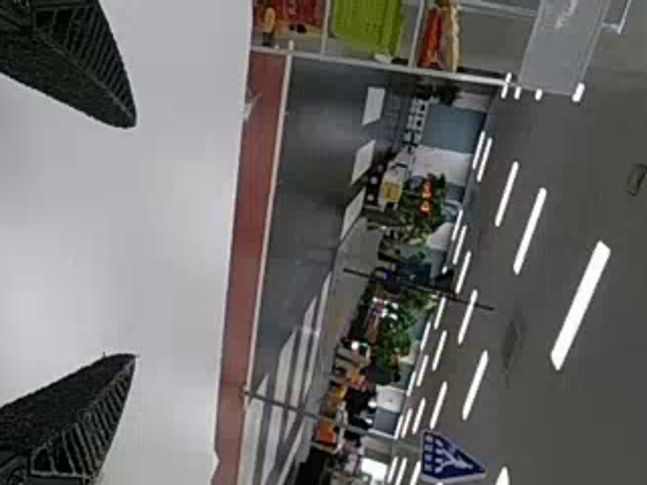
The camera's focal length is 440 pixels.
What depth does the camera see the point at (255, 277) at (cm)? 340.8 cm, roughly.
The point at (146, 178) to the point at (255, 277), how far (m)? Approximately 3.079 m.
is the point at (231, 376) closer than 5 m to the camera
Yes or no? yes
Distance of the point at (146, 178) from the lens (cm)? Somewhere near 37.0 cm.
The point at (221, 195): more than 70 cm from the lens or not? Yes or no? no
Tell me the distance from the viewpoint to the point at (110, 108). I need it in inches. Depth: 6.7 in.
